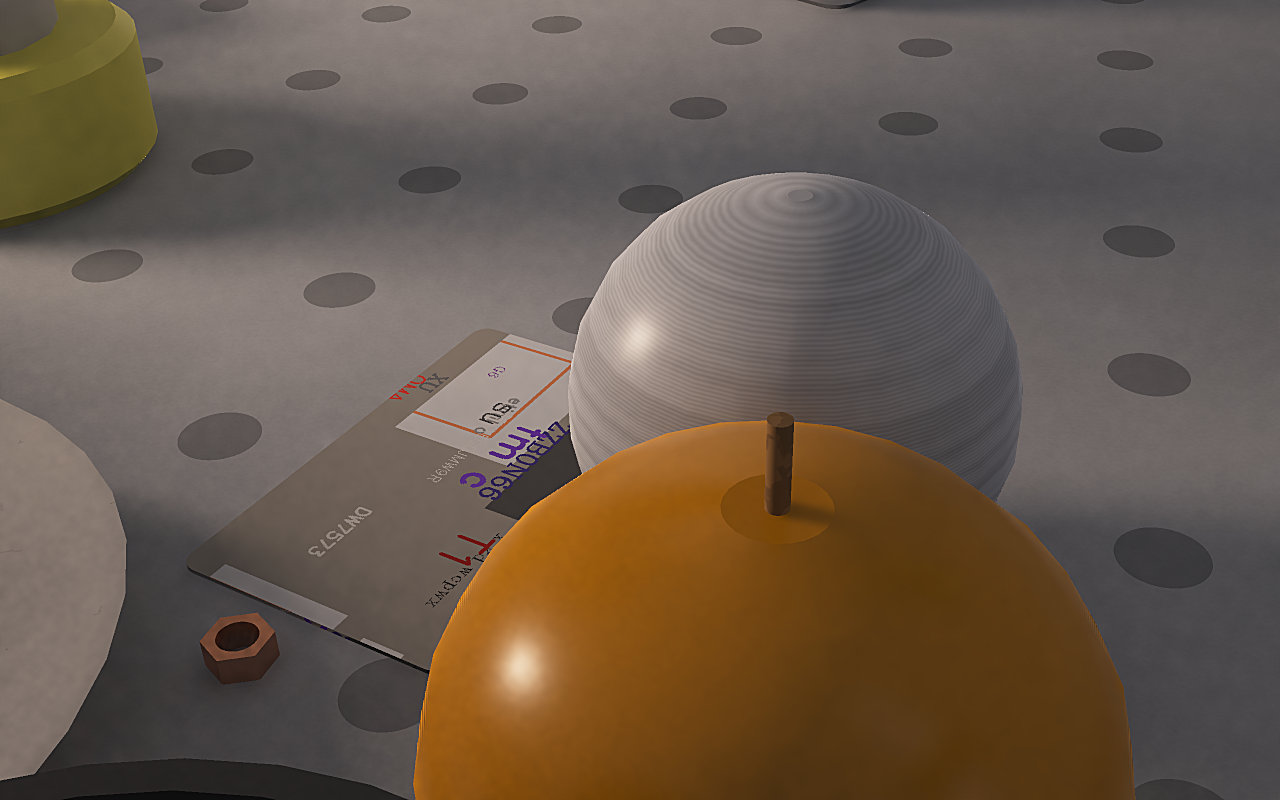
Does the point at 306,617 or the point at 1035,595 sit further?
the point at 306,617

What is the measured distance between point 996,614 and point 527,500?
131mm

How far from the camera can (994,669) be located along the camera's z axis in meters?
0.132

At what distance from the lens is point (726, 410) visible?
7.51 inches

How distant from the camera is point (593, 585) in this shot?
0.138 m

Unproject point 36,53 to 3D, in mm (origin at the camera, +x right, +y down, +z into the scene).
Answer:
(-140, -81, 346)

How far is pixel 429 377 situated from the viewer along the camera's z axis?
0.289 metres

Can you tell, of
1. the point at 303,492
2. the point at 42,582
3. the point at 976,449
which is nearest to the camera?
the point at 976,449

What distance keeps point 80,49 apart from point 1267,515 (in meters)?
0.275

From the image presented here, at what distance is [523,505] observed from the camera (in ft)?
0.836

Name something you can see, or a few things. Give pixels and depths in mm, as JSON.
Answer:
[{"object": "nut", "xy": [235, 638], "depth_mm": 227}]

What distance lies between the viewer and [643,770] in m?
0.127

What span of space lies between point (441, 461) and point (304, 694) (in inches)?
2.30

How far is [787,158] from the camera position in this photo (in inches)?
14.62

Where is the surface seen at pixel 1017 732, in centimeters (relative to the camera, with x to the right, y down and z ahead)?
(3.3, 2.9, 13.1)

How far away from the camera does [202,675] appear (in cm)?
22.3

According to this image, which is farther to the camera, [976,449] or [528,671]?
[976,449]

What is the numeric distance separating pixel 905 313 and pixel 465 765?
87mm
